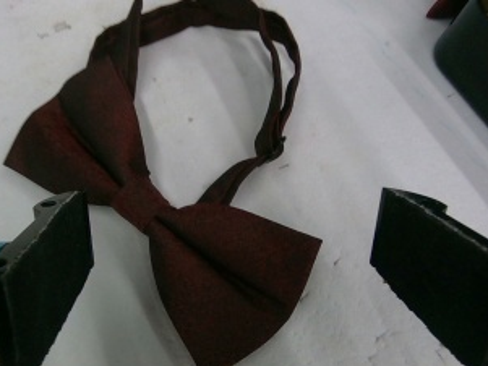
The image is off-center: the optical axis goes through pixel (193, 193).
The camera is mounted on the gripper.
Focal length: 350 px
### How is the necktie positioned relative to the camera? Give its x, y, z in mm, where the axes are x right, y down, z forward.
(12, 22, 116)

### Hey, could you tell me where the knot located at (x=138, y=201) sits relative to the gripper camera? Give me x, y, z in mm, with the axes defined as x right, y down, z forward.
(-19, 3, 121)

